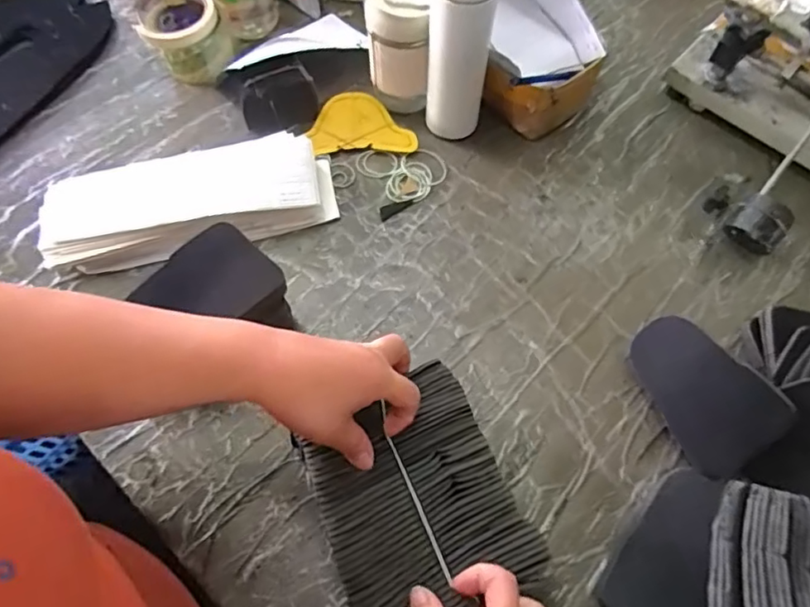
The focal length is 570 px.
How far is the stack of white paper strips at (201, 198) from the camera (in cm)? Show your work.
Endpoints: (38, 236), (331, 172)
Physical span ≈ 31.8 cm
Apparent span = √((331 - 38)² + (236 - 172)²) = 300 px
Distance = focal length × physical span / apparent span = 570 × 31.8 / 300 = 60.4 cm
